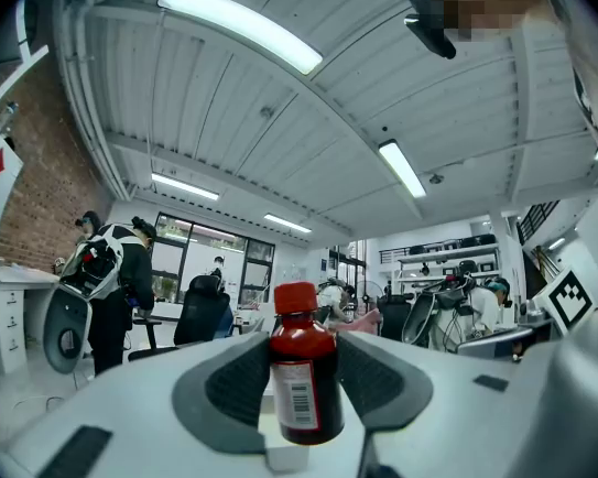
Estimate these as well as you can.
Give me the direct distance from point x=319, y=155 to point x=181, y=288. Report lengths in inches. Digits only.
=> 159.6
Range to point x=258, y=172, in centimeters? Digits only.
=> 262.6
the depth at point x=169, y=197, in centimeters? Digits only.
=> 336.8
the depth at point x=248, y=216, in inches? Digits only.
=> 167.2
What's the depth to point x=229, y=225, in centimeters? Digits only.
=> 435.6
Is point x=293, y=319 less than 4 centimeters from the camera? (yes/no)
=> no
